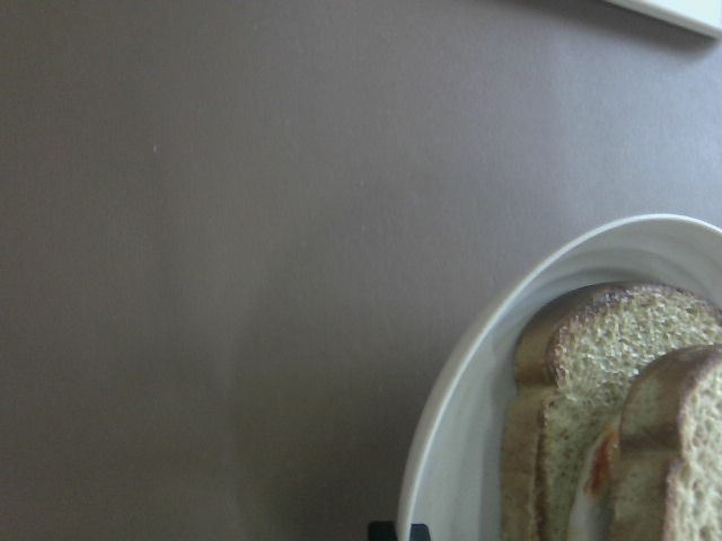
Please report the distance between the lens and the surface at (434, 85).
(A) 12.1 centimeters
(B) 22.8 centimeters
(B) 22.8 centimeters
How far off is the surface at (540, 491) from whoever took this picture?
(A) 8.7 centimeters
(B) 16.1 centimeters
(B) 16.1 centimeters
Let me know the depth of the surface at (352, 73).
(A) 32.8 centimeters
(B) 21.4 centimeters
(B) 21.4 centimeters
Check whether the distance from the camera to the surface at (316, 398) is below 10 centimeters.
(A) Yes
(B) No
(B) No
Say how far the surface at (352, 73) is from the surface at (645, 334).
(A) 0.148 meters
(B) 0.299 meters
(A) 0.148 meters
